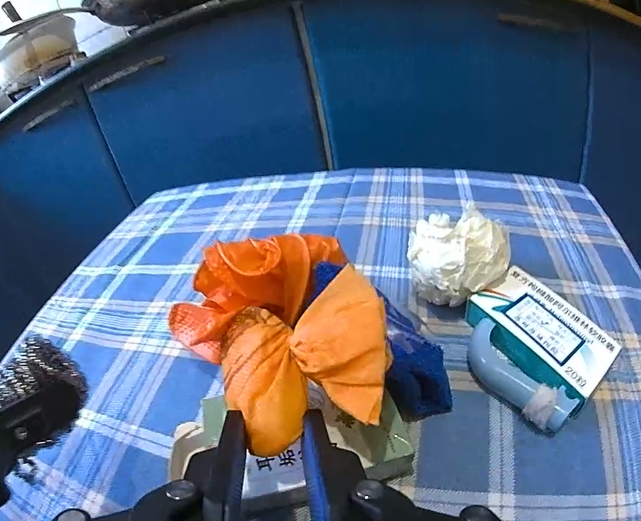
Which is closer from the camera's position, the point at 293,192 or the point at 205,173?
the point at 293,192

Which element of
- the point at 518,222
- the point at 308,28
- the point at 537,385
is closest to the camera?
the point at 537,385

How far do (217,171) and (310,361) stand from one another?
54.5 cm

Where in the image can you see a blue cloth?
(419, 373)

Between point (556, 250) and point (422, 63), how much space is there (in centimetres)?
35.4

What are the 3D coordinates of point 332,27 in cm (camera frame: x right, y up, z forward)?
(3.0, 33.7, 44.6)

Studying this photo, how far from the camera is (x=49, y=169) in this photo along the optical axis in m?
0.575

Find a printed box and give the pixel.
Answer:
[359,439]

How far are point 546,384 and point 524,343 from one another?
1.02 inches

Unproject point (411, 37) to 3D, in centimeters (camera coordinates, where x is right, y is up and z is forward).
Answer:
(13.9, 32.6, 44.5)

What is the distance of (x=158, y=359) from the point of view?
0.215 m

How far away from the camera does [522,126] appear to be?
0.501m

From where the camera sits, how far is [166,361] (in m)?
0.213

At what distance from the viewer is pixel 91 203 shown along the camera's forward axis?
62.8 cm

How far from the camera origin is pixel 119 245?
36.1cm

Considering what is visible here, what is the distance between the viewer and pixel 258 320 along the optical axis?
5.11 inches

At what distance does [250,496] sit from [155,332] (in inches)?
6.22

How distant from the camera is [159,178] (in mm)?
600

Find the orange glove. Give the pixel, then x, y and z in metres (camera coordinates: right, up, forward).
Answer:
(270, 385), at (-0.015, -0.039, 0.110)

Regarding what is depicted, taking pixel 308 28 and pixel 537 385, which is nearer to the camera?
pixel 537 385
